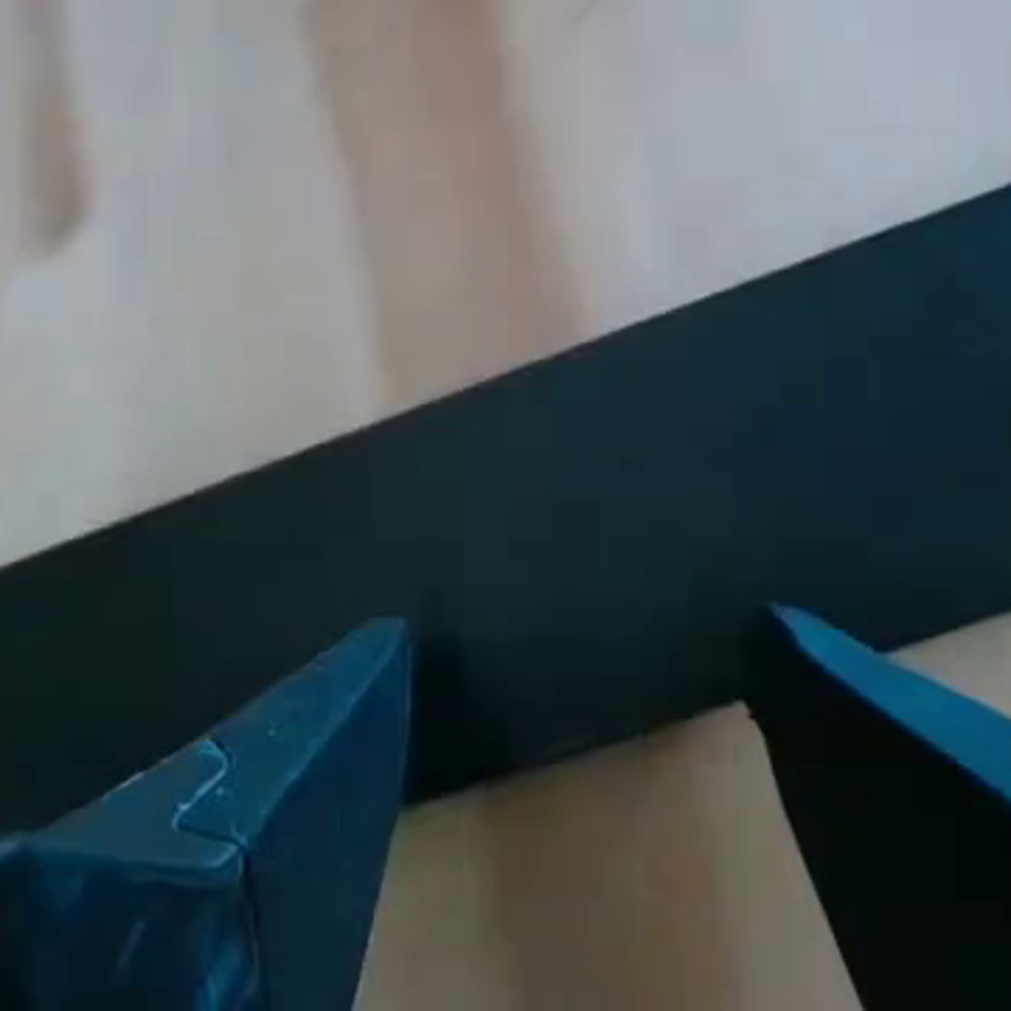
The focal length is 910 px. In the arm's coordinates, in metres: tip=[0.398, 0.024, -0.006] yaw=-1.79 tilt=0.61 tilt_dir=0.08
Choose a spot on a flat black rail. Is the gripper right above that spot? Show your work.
Flat black rail: at (734, 478)
Where the gripper would land: (604, 664)
Offset right in the picture: about 0.017 m
Offset up in the picture: about 0.023 m
Picture right, in the arm's axes = (cos(yaw), sin(yaw)) = (cos(-1.79), sin(-1.79)) = (-0.217, -0.976)
Picture up, in the arm's axes = (-sin(yaw), cos(yaw)) = (0.976, -0.217)
Move = offset right * picture right + offset up * picture up = 0.017 * (-0.217, -0.976) + 0.023 * (0.976, -0.217) = (0.019, -0.022) m
Target = tip + move = (0.398, 0.024) + (0.019, -0.022) = (0.417, 0.002) m
Length of the move = sqrt(0.019^2 + (-0.022)^2) = 0.029 m
Lined up (within 0.02 m)? 0.029 >= 0.02, so no
